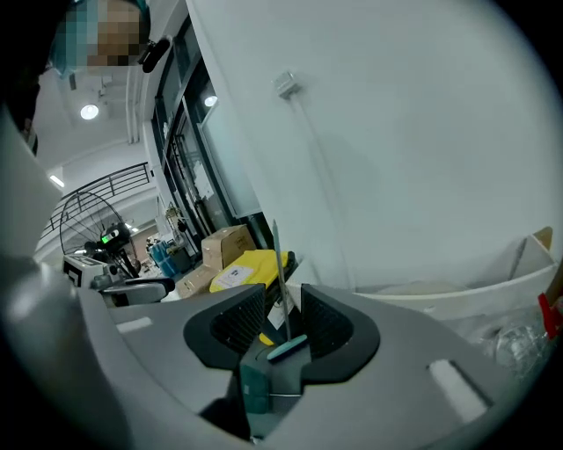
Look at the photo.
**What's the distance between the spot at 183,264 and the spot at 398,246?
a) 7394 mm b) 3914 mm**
b)

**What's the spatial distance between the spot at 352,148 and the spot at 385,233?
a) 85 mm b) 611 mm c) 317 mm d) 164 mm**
c)

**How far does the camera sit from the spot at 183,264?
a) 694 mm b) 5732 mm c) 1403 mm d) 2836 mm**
d)

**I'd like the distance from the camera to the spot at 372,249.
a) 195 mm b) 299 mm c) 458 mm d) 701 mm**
c)

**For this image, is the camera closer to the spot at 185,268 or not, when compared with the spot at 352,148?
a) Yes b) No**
b)

